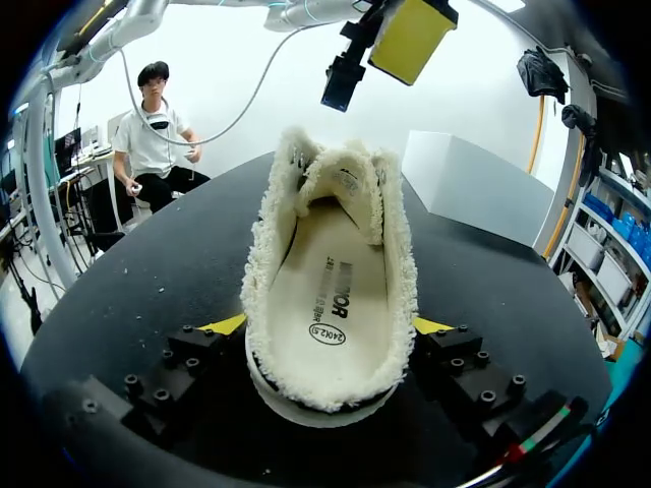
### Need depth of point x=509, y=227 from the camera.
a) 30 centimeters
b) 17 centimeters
a

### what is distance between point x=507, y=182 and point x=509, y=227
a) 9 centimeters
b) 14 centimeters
a

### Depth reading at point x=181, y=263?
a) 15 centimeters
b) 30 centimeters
a

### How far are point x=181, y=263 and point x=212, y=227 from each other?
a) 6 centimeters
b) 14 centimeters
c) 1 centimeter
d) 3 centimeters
a

